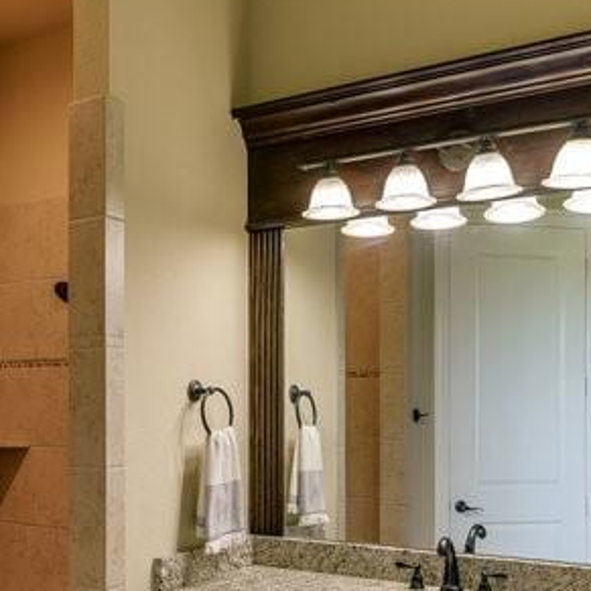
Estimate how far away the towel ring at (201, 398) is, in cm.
257.3
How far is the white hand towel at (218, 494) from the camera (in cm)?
251.2
